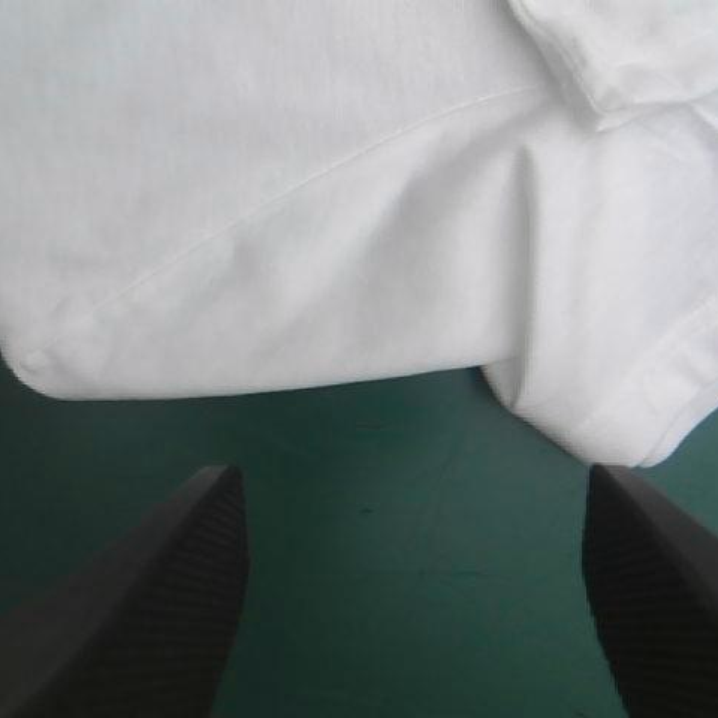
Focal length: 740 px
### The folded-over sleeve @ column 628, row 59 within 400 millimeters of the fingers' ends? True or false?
True.

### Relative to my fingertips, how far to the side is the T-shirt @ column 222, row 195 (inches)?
The lateral move that lines the hand up with the T-shirt @ column 222, row 195 is 2.1 inches to the left.

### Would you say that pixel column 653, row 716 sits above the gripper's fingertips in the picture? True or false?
False.

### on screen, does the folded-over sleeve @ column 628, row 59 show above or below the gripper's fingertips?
In the photo, the folded-over sleeve @ column 628, row 59 is above the gripper's fingertips.

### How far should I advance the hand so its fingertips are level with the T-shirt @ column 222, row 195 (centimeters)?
The fingertips would draw even with the T-shirt @ column 222, row 195 after a forward move of 10.6 centimeters.

